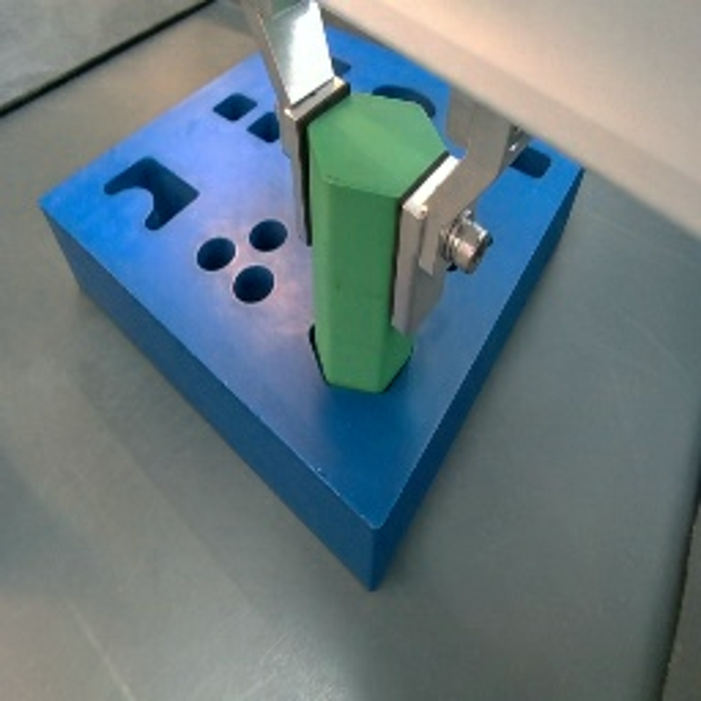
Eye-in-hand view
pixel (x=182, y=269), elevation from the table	49 mm.
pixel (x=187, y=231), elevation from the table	49 mm.
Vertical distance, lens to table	188 mm.
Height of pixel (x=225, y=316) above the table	49 mm.
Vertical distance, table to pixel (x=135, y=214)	49 mm.
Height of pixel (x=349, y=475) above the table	49 mm.
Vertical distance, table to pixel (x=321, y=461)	48 mm.
